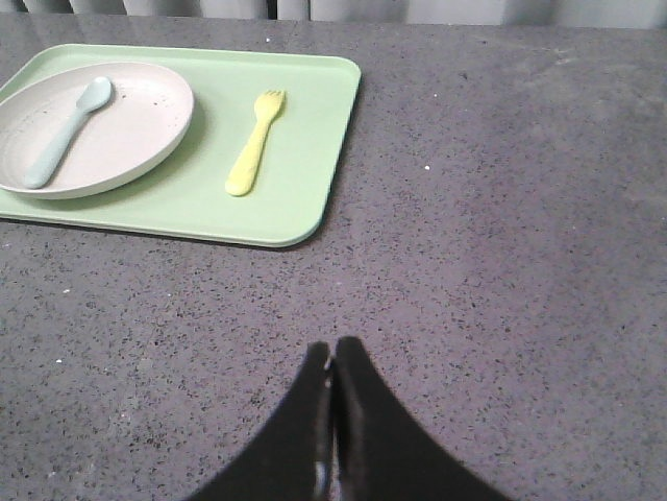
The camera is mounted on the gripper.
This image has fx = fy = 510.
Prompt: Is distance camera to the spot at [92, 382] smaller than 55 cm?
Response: yes

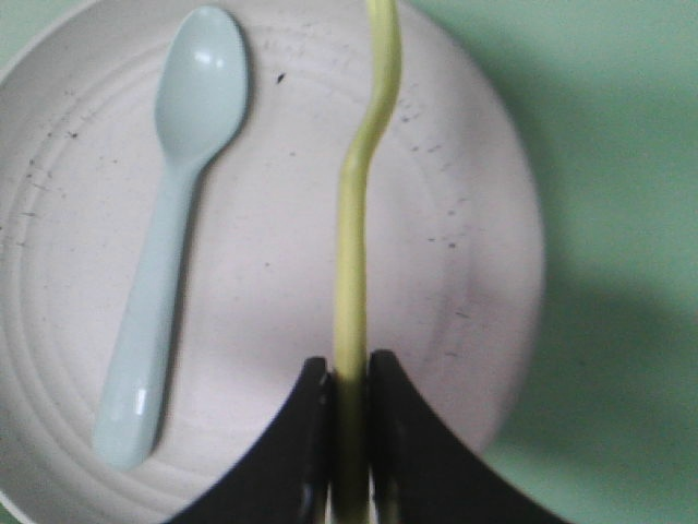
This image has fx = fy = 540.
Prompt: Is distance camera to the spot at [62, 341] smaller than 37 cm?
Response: yes

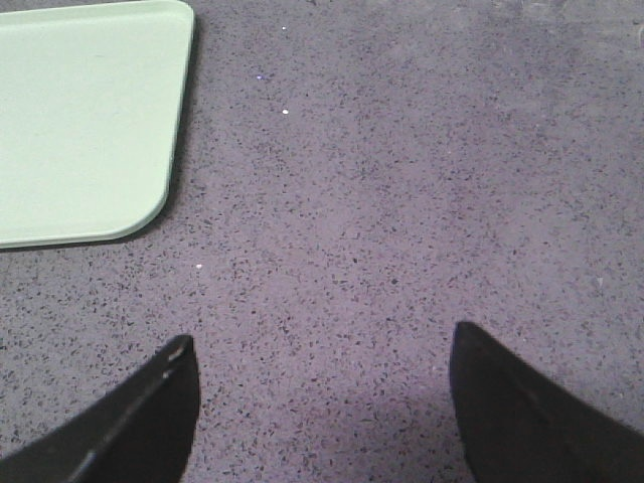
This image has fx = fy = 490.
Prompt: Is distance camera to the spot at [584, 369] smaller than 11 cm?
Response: no

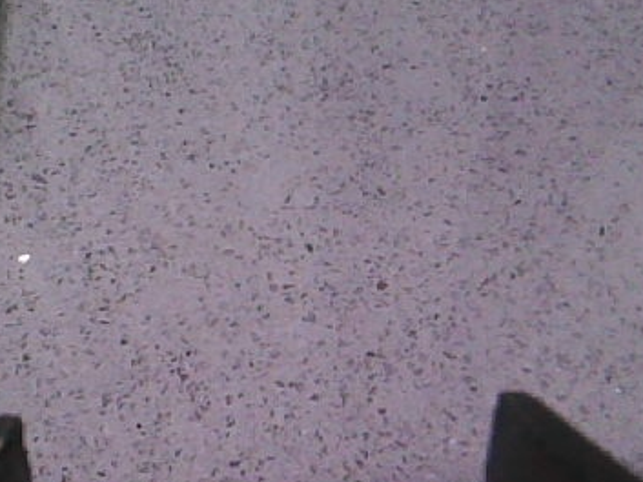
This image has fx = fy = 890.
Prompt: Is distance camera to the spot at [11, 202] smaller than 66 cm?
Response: yes

